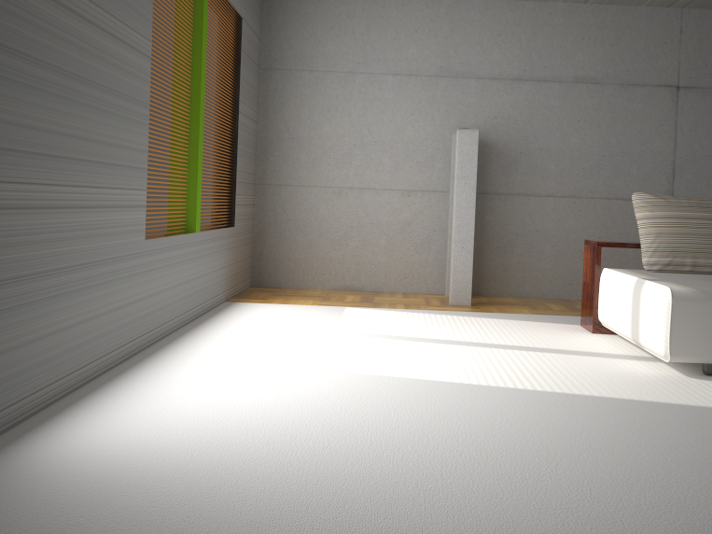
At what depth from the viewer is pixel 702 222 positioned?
607 centimetres

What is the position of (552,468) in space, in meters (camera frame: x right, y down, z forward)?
(0.72, 0.74, 3.03)

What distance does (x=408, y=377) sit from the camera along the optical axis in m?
4.53

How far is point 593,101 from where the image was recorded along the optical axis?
8.56 meters

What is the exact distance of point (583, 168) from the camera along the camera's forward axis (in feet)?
28.3

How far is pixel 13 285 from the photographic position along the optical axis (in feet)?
10.7

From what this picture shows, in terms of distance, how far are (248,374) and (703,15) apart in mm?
6654

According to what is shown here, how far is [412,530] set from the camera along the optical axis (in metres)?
2.43

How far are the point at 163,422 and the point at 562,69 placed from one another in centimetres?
647

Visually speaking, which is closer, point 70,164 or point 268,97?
point 70,164

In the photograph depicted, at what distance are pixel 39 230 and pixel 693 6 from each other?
733cm

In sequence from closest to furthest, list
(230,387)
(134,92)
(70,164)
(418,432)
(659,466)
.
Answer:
(659,466) → (418,432) → (70,164) → (230,387) → (134,92)

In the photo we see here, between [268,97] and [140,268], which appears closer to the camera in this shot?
[140,268]

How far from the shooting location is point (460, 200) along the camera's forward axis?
25.5 ft

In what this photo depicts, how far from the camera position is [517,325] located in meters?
6.66

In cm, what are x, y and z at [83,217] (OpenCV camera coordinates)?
(-128, -24, 395)

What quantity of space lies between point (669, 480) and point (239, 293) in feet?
18.8

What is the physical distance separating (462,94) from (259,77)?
7.06 feet

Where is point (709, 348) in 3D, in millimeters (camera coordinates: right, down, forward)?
(2065, 477, 4747)

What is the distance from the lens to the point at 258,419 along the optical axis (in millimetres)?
3578

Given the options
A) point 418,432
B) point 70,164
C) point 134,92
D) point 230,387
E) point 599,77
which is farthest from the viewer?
point 599,77

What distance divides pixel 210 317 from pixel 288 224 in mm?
2505

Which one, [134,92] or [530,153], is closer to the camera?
[134,92]
